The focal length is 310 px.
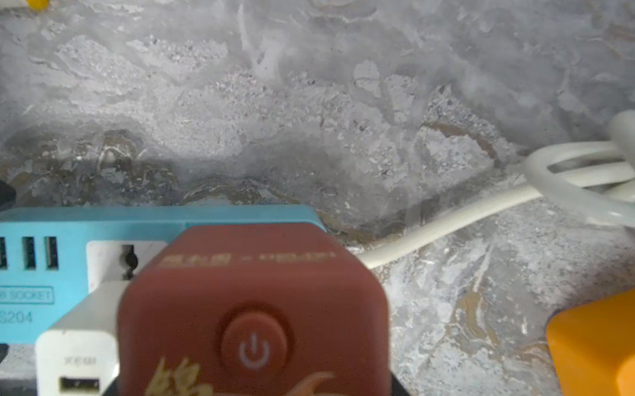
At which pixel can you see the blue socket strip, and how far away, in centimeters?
[22, 290], 10.5 centimeters

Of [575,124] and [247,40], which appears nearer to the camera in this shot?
[247,40]

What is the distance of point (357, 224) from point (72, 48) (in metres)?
0.159

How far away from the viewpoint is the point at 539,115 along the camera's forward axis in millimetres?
165

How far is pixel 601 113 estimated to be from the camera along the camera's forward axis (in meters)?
0.170

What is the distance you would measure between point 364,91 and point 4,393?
0.766ft

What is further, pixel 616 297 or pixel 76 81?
pixel 616 297

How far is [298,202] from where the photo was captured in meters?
0.151

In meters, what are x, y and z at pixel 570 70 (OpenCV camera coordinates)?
(0.114, -0.056, 0.165)

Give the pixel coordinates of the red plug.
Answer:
[253,341]

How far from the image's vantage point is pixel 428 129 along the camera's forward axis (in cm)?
15.8

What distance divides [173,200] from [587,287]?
20.5cm

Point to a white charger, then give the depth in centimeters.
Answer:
(77, 356), 8.2 centimeters

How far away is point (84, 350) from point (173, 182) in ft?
0.250

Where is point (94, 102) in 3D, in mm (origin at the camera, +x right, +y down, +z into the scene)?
(-108, -43, 129)

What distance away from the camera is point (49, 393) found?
0.081 metres

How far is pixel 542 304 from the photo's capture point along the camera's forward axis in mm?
176

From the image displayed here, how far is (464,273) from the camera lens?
6.62 inches

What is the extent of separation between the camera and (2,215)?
0.108m
